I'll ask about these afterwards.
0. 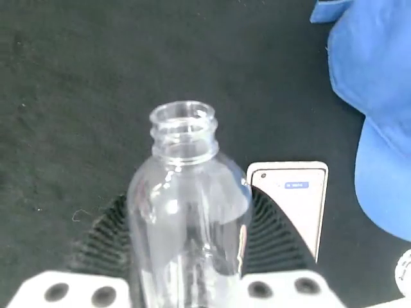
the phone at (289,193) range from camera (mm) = 249
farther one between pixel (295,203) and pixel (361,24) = pixel (295,203)
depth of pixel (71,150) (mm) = 224
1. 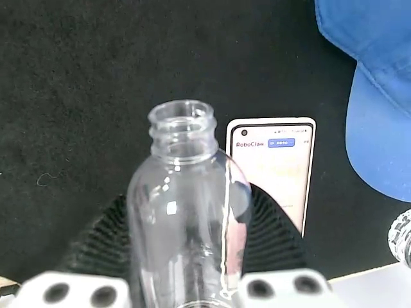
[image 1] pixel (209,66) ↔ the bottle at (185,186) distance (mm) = 130
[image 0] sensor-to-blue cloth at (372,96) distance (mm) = 212
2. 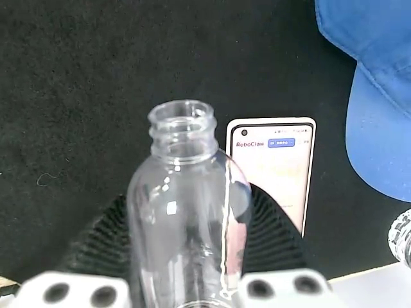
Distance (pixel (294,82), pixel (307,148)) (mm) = 53
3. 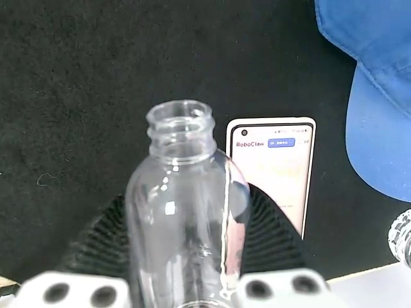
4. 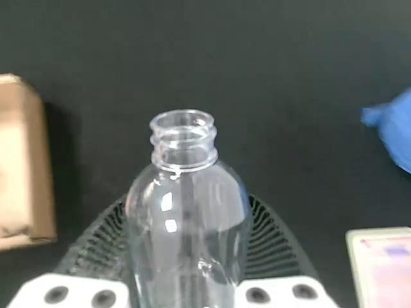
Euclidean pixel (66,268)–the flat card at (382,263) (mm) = 297
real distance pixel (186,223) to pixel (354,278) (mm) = 257
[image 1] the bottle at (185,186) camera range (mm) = 106
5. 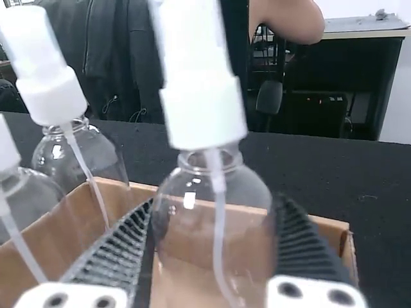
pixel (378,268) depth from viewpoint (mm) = 163
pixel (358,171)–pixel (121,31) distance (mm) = 416
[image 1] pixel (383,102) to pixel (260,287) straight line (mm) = 190
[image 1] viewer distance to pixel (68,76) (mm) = 202
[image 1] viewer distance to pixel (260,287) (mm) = 79
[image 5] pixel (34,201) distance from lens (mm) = 108
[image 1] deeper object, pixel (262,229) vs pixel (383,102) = pixel (383,102)
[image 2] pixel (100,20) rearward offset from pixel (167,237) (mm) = 89
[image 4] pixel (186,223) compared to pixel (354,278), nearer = pixel (186,223)
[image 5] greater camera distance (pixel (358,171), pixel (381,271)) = pixel (358,171)
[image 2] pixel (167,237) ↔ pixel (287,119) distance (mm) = 154
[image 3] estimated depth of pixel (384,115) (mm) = 216
